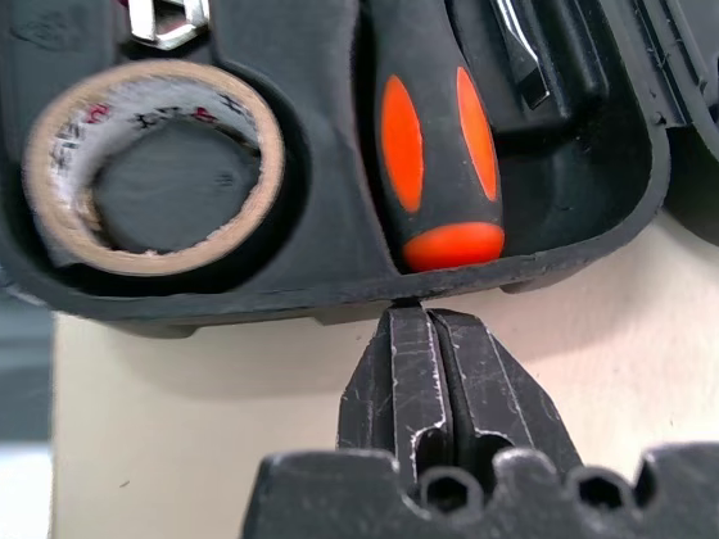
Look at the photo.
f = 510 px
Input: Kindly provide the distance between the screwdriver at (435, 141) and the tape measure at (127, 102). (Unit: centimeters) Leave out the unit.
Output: 7.1
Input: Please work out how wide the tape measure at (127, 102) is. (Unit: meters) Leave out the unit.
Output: 0.054
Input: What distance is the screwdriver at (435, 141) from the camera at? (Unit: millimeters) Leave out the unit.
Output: 113
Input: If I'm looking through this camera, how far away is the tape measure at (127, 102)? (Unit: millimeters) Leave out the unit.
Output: 116
